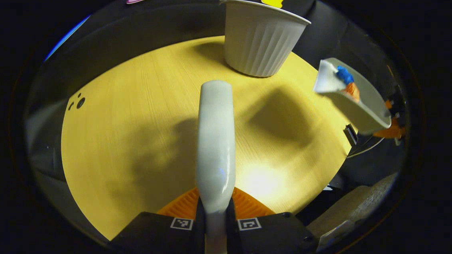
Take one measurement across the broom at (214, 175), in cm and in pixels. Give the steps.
Physical span: about 3.3 cm
Edges: (195, 175), (235, 175)
Apparent span = 235 - 195 = 40 px
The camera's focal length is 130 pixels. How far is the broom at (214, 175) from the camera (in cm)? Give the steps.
Distance from the camera = focal length * physical span / apparent span = 130 * 3.3 / 40 = 10.7 cm
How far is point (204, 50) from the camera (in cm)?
35.5
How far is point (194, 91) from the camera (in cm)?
27.9
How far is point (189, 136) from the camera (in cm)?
23.8
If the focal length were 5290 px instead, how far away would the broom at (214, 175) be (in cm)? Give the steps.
Distance from the camera = focal length * physical span / apparent span = 5290 * 3.3 / 40 = 436.4 cm
